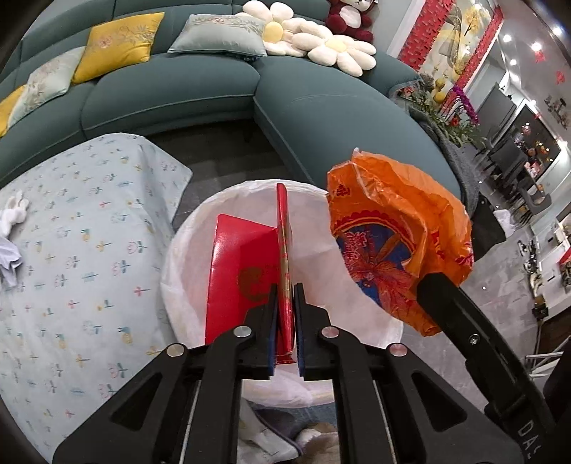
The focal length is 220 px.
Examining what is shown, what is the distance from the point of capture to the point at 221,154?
94.8 cm

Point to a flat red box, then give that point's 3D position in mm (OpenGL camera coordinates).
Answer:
(246, 275), at (-24, -26, -127)

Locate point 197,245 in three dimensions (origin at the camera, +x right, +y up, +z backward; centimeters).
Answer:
(-9.1, -1.4, -21.2)

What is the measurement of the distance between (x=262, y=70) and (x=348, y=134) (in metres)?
0.528

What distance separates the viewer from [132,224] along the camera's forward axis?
212 millimetres

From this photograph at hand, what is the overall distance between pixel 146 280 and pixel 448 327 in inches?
9.47

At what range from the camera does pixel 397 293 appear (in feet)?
0.343

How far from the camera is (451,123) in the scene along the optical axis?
1.690 meters

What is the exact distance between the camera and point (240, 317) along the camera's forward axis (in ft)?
0.382

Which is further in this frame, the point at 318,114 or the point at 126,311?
the point at 318,114

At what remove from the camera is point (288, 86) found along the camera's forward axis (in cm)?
63.7

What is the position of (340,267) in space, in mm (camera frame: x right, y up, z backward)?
(80, -53, -317)

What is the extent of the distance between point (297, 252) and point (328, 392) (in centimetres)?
23.2

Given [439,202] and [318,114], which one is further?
[318,114]

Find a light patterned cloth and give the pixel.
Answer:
(82, 250)

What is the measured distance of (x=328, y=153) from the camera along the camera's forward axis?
50.2 cm

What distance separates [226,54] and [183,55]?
186mm

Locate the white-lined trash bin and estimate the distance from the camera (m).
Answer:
(186,257), 0.185 m

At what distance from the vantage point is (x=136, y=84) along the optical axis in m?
0.496

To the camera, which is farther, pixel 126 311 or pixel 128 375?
pixel 126 311

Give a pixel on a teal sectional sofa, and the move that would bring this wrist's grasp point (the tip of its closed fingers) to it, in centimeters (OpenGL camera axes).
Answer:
(321,107), offset (10.4, 40.3, -44.0)
